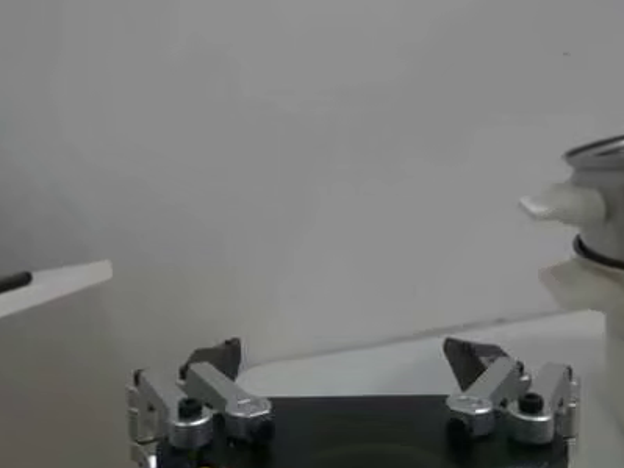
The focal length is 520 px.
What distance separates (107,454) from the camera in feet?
2.712

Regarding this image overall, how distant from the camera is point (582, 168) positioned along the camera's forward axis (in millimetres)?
345

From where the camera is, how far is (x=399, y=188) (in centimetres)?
68.4

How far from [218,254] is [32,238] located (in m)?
0.300

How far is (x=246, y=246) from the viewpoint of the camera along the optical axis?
732 millimetres

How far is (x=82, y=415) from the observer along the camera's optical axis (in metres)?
0.823

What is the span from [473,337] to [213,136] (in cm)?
43.5

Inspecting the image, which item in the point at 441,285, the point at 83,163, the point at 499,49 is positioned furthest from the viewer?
the point at 83,163

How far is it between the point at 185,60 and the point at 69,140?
0.696 feet

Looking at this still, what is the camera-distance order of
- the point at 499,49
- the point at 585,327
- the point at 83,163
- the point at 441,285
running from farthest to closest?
the point at 83,163 > the point at 441,285 > the point at 499,49 > the point at 585,327

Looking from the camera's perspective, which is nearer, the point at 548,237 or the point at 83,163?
the point at 548,237

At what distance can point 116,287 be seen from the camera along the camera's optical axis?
2.544ft

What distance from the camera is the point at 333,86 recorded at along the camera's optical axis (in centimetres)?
67.8

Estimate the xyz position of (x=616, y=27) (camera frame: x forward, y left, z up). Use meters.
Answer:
(0.612, -0.366, 0.248)

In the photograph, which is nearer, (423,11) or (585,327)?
(585,327)

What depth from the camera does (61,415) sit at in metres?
0.829

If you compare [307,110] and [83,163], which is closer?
[307,110]

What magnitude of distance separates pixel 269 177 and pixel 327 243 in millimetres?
120

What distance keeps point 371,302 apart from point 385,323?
0.113 ft

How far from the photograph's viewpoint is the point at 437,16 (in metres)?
0.644

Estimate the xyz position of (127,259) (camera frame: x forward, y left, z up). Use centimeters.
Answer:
(76.5, 27.4, -3.7)

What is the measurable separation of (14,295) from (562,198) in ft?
1.431

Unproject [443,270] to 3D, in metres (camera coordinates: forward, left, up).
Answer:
(0.691, -0.176, -0.048)
